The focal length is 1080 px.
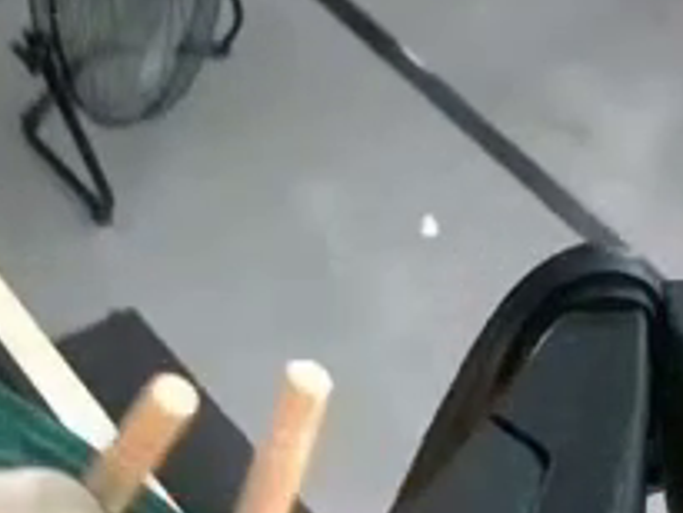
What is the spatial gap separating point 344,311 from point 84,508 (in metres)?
1.415

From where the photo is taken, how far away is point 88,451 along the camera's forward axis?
412 millimetres

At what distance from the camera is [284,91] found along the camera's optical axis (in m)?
2.156

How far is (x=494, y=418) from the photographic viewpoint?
0.247 feet

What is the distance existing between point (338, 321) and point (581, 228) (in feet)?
1.847

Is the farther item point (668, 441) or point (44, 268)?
point (44, 268)

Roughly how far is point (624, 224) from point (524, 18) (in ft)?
2.294

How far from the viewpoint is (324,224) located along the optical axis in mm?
1921

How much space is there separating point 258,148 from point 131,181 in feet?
0.800

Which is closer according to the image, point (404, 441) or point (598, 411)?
point (598, 411)

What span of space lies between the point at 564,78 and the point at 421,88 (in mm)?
368

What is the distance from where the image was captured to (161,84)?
6.257 feet

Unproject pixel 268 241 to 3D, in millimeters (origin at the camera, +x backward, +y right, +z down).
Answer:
(-1868, -111, -29)

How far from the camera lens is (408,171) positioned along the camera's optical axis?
2.069 metres

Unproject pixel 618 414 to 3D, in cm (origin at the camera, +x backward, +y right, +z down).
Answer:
(-7.4, 1.9, 1.1)

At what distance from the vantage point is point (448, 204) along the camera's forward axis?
2.022 m

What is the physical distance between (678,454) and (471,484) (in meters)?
0.029

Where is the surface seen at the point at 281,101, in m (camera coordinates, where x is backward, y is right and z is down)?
(-2.132, -0.106, -0.302)

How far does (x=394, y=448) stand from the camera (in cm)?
162.7

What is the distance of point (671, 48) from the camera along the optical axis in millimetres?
2598
